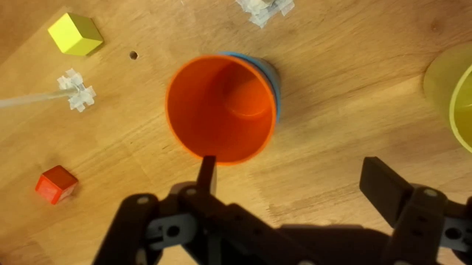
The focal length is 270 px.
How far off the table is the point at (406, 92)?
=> 0 mm
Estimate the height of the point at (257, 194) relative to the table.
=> 0 mm
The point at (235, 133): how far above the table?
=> 56 mm
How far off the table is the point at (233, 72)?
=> 26 mm
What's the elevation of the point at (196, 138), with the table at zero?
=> 92 mm
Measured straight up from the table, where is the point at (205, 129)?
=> 76 mm
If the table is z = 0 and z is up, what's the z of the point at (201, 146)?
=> 95 mm
